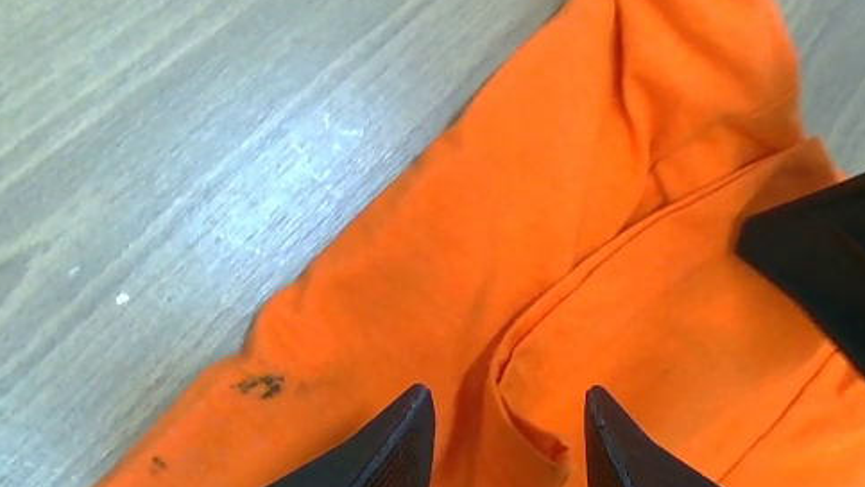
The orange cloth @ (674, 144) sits 0.104 m from the gripper's fingertips.
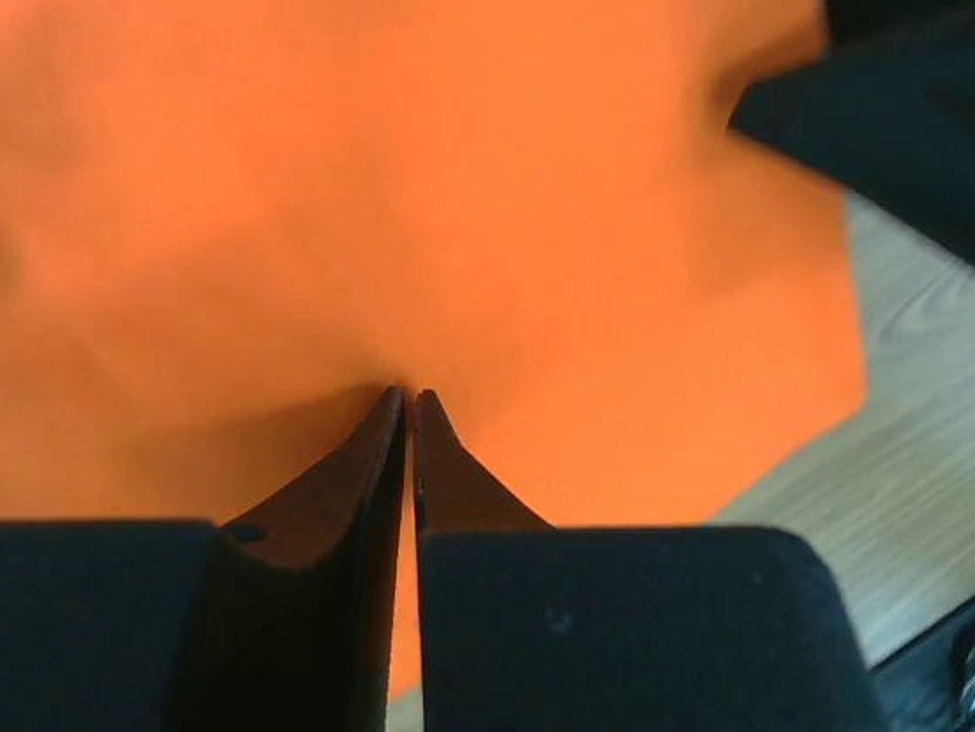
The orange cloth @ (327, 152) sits 0.055 m from the gripper's fingertips.
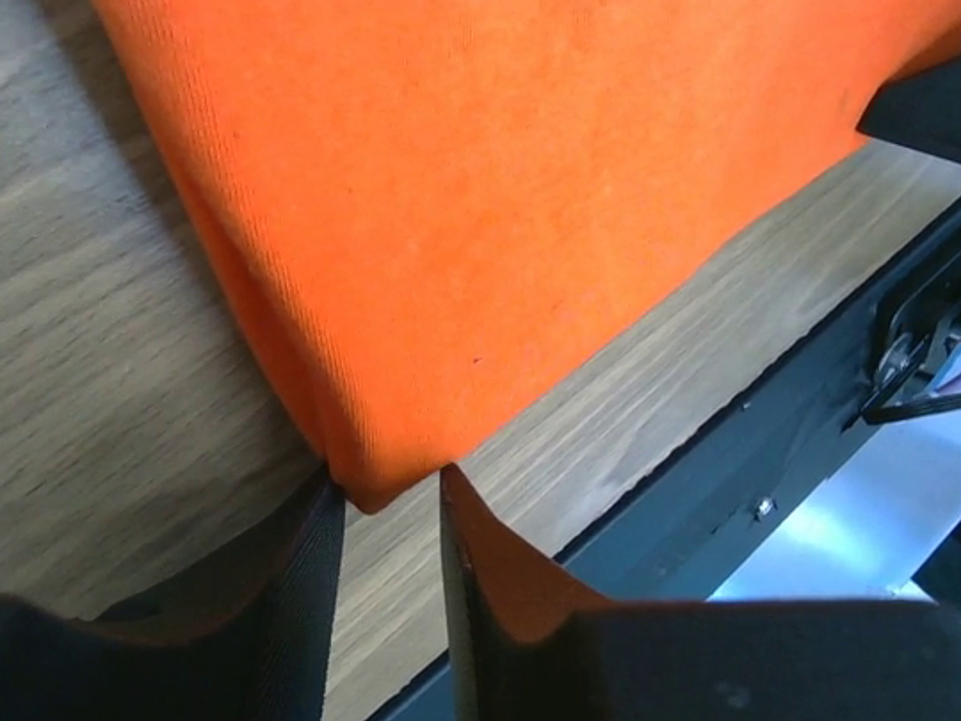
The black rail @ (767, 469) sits 0.239 m from the gripper's fingertips.
